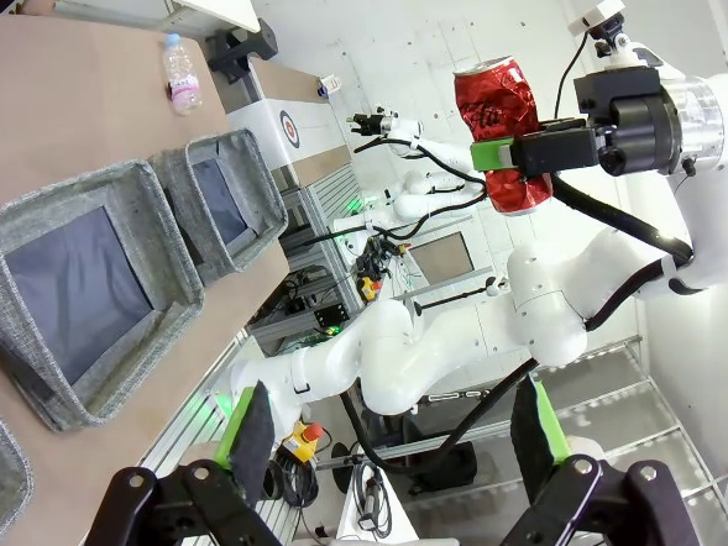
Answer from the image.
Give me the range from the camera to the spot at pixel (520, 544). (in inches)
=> I'd estimate 2.8 inches.
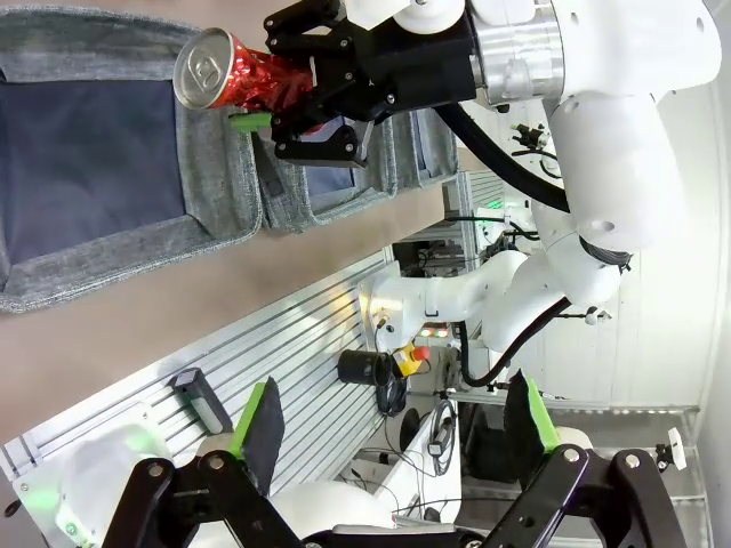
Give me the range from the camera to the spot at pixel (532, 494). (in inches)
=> I'd estimate 3.1 inches.
